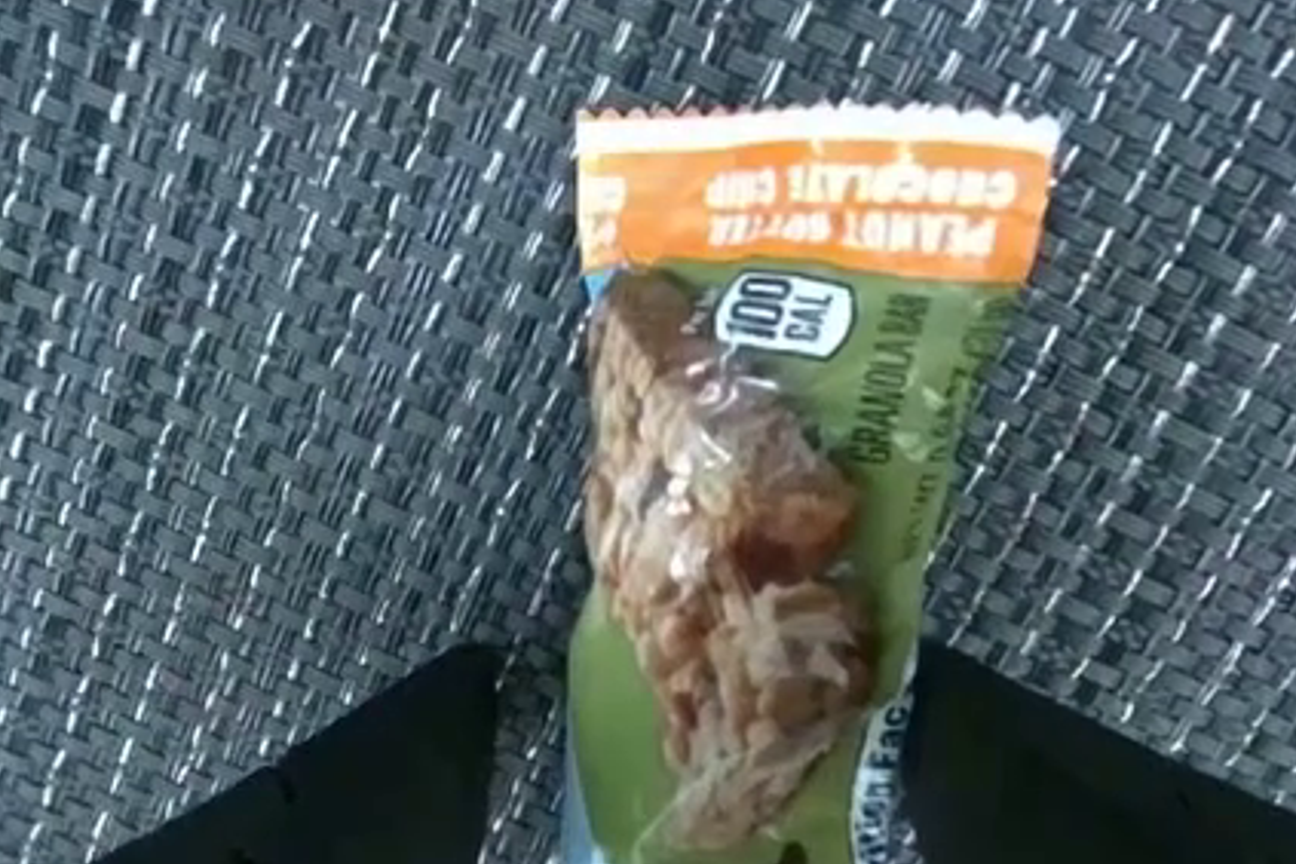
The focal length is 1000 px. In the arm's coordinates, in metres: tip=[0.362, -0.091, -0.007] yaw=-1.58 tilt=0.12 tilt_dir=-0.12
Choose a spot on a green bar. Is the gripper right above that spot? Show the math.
Green bar: pixel (773, 571)
Spot straight below the gripper: (702, 691)
Offset right in the image ≈ 0.004 m
Offset up in the image ≈ 0.020 m
Image right, in the arm's axes = (cos(yaw), sin(yaw)) = (cos(-1.58), sin(-1.58)) = (-0.009, -1.000)
Image up, in the arm's axes = (-sin(yaw), cos(yaw)) = (1.000, -0.009)
Move = offset right × image right + offset up × image up = 0.004 × (-0.009, -1.000) + 0.020 × (1.000, -0.009) = (0.020, -0.004) m
New position = tip + move = (0.362, -0.091) + (0.020, -0.004) = (0.382, -0.095) m
Length of the move = √(0.020² + (-0.004)²) = 0.02040 m
Lined up (within 0.02 m)? 0.02040 ≥ 0.02, so no
